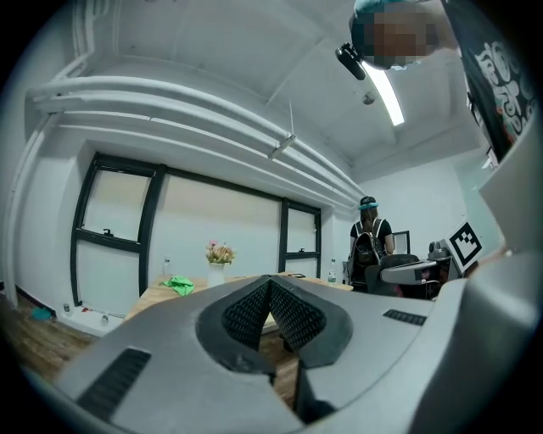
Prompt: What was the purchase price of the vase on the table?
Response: The price of the vase cannot be determined from the photo.

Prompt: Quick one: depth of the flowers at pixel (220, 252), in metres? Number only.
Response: 0.57

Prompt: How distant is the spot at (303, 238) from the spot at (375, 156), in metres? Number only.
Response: 2.58

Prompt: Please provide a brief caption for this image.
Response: Gripper's wide-angle view of a white room

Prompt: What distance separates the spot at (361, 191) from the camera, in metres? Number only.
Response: 2.08

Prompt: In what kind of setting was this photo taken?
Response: It was taken in an indoor room with white walls, dark-framed windows and exposed pipes near the ceiling.

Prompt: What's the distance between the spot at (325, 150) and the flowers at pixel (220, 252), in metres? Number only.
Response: 2.72

